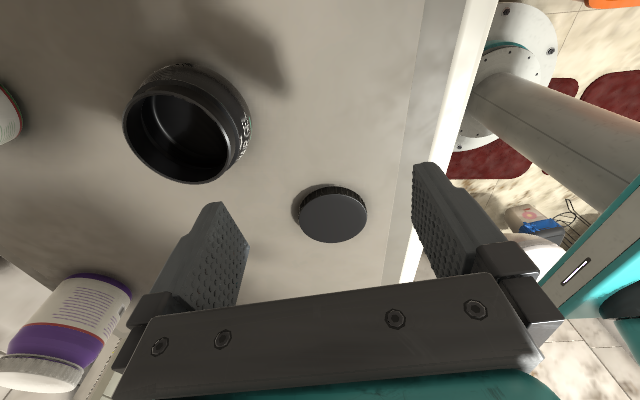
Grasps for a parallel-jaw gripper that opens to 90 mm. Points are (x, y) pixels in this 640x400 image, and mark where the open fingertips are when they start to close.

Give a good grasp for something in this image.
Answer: [[291, 217], [373, 209]]

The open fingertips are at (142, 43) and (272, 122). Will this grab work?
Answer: No

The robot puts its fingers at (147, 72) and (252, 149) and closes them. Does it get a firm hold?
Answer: Yes

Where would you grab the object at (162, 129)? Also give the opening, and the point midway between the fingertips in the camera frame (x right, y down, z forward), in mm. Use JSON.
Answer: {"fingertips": [[149, 69], [247, 154]], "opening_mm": 90, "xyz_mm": [-94, -68, 199]}

